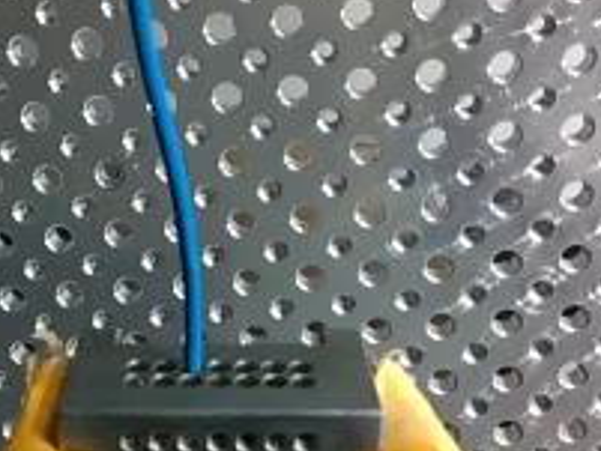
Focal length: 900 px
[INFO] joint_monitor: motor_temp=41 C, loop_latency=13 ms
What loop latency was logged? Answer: 13 ms
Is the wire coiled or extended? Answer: The wire is extended, with only a slight bend.
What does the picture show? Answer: Yellow gripper fingers are on either side of a dark connector-like block with a blue wire in it, against a perforated metal surface.
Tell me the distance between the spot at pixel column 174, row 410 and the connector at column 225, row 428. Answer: 0.7 cm
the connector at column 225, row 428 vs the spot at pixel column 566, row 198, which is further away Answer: the spot at pixel column 566, row 198
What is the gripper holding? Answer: A dark block with rows of holes
